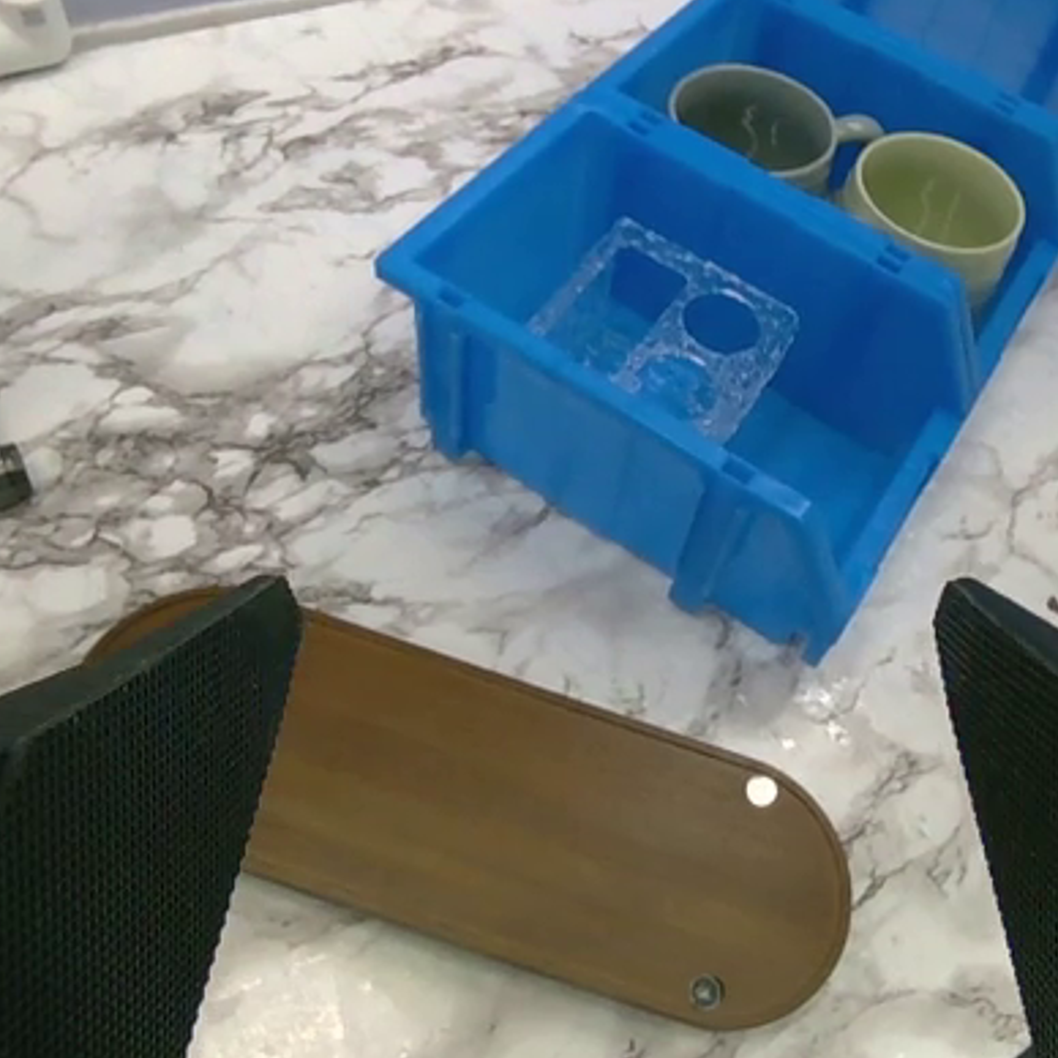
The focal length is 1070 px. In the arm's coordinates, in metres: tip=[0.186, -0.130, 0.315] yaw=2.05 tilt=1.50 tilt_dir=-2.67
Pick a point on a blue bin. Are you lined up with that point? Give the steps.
Blue bin: at (773, 522)
Going straight down, the gripper lands at: (506, 992)
Gap right in the image ≈ 0.083 m
Gap up in the image ≈ 0.152 m
Image right, in the arm's axes = (cos(yaw), sin(yaw)) = (cos(2.05), sin(2.05)) = (-0.461, 0.887)
Image up, in the arm's axes = (-sin(yaw), cos(yaw)) = (-0.887, -0.461)
Move = gap right × image right + gap up × image up = 0.083 × (-0.461, 0.887) + 0.152 × (-0.887, -0.461) = (-0.173, 0.004) m
Goal = tip + move = (0.186, -0.130) + (-0.173, 0.004) = (0.013, -0.126) m
Length of the move = √((-0.173)² + 0.004²) = 0.173 m
Lined up (within 0.02 m)? 0.173 ≥ 0.02, so no
